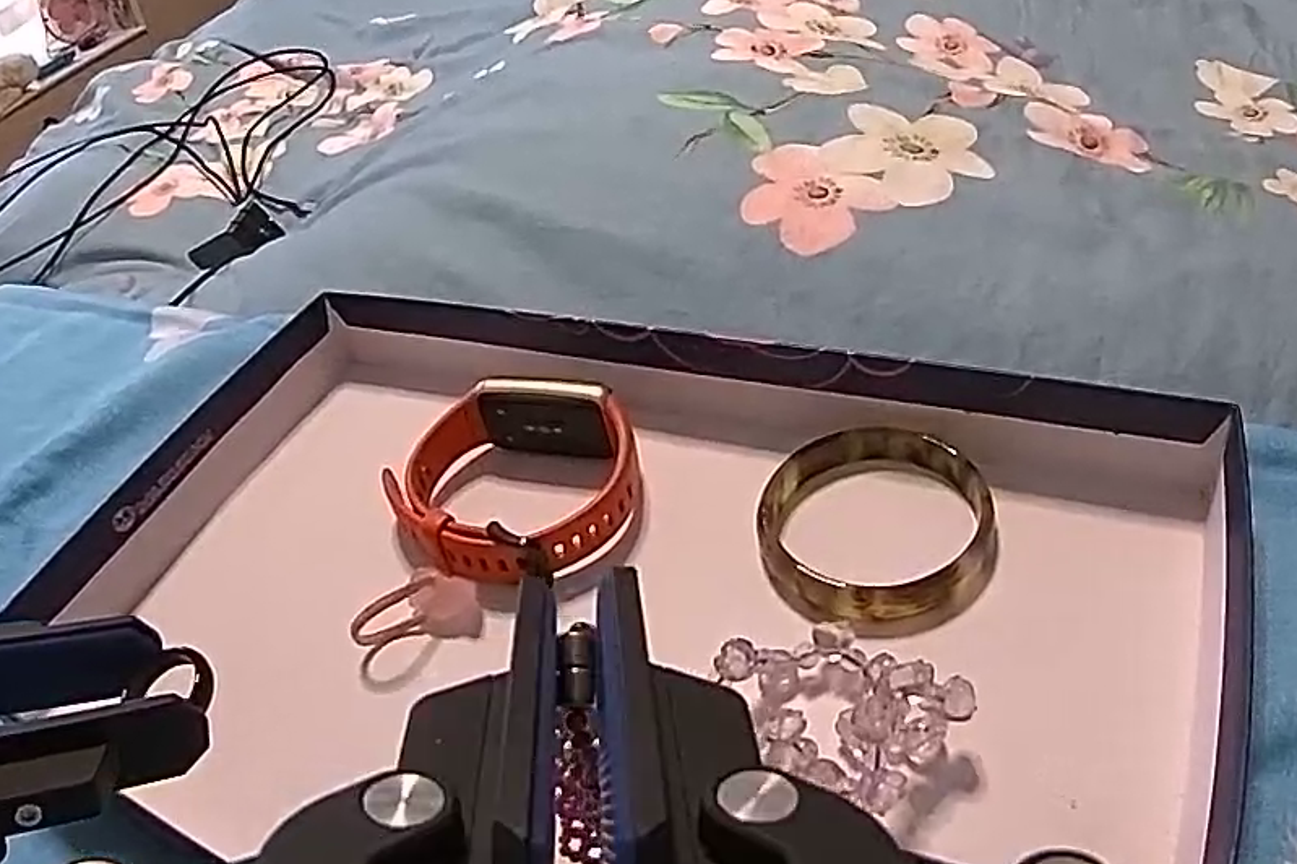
<question>Estimate the width of the orange watch: is it below 130 mm?</question>
<answer>Yes</answer>
<question>If the robot picked up the orange watch and set it down at the blue flowered cover at (1052, 56), would the object move farther from the camera or closer to the camera?</question>
<answer>Farther</answer>
<question>Which way must the orange watch move to reach the blue flowered cover at (1052, 56), left or right?</question>
<answer>Right</answer>
<question>I'm trying to figure out the layout here. Is the tray at (1107, 634) on the left or the right of the orange watch in the photo?</question>
<answer>Right</answer>
<question>Imagine the robot picked up the tray at (1107, 634) and placed it at the blue flowered cover at (1052, 56). Would it have moved the object closer to the camera or farther from the camera?</question>
<answer>Farther</answer>
<question>In the image, should the orange watch move up or down to reach the tray at (1107, 634)?</question>
<answer>Down</answer>
<question>Relative to the photo, should the blue flowered cover at (1052, 56) be pushed down or up so it arrives at the orange watch?</question>
<answer>Down</answer>
